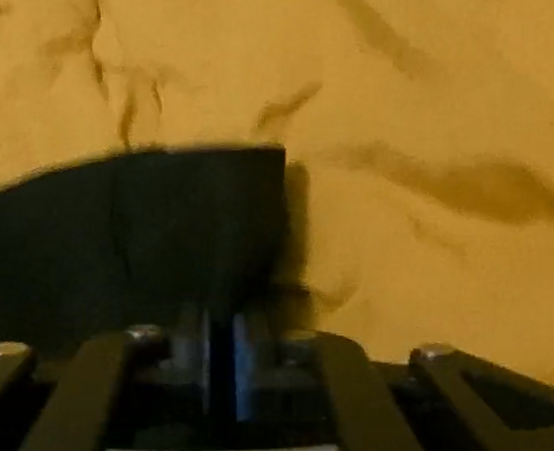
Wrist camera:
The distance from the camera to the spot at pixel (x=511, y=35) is 16 centimetres.
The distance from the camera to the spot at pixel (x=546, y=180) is 14 centimetres.
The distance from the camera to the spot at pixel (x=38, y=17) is 32 centimetres.
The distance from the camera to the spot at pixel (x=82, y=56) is 29 centimetres.
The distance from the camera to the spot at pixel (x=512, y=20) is 16 centimetres.
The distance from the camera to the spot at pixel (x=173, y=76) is 24 centimetres.
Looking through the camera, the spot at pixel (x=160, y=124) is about 24 centimetres away.
